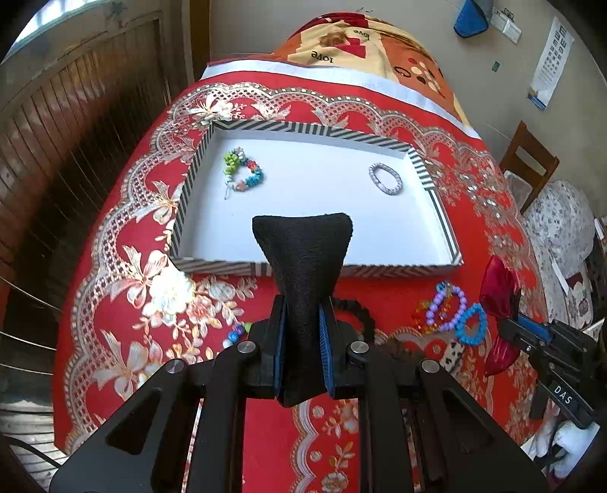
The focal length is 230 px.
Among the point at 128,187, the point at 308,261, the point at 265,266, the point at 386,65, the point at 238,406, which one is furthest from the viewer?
the point at 386,65

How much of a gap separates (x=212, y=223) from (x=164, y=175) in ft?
0.40

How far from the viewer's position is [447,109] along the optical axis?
43.7 centimetres

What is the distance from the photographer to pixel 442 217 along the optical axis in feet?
0.93

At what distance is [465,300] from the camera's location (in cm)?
25.1

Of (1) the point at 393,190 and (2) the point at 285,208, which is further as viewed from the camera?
(1) the point at 393,190

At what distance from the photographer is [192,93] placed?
0.36 metres

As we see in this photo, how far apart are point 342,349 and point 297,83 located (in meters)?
0.48

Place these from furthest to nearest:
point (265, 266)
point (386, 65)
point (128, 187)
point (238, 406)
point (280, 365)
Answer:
point (386, 65) > point (128, 187) > point (265, 266) > point (280, 365) > point (238, 406)

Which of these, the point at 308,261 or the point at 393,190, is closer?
the point at 308,261

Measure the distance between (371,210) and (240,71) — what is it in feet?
1.28

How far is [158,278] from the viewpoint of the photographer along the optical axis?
0.22 meters

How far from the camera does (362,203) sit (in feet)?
1.00

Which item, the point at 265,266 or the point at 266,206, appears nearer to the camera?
the point at 265,266

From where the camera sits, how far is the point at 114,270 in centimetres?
21.0

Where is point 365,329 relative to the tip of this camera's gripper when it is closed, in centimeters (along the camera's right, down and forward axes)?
(6.5, 4.5, 8.5)

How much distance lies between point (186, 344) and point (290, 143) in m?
0.31

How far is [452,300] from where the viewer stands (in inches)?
10.10

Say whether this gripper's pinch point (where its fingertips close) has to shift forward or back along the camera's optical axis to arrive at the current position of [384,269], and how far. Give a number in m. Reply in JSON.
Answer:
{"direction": "forward", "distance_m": 0.100}

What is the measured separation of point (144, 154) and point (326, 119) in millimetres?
324

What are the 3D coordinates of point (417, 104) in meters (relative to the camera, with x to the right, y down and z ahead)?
(0.269, -0.330, 0.413)

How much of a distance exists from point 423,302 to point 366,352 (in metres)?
0.21

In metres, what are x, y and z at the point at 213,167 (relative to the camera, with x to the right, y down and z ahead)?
(-0.120, -0.112, 0.294)

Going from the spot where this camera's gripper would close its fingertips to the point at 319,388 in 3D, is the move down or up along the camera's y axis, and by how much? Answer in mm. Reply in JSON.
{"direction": "down", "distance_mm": 40}

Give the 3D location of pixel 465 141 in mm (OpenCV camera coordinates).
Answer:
(420, -273, 440)

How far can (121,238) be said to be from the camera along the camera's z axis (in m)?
0.23

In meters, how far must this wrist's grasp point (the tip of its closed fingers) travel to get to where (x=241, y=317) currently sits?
0.11
